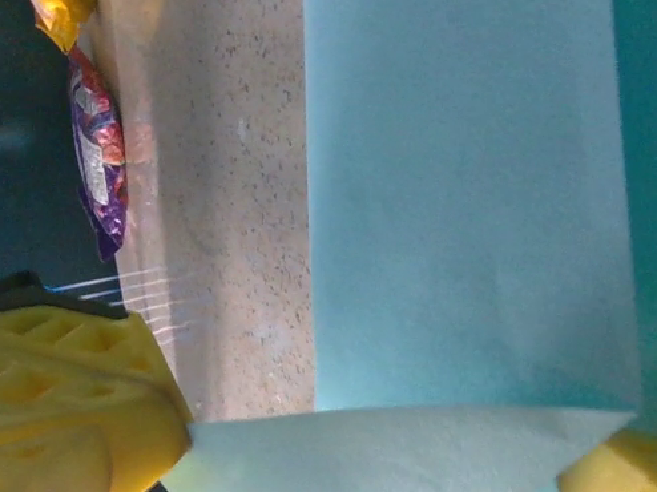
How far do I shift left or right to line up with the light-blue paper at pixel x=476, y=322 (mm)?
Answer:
Right 30 mm
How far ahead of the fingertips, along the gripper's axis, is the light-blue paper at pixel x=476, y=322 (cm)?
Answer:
2.3 cm
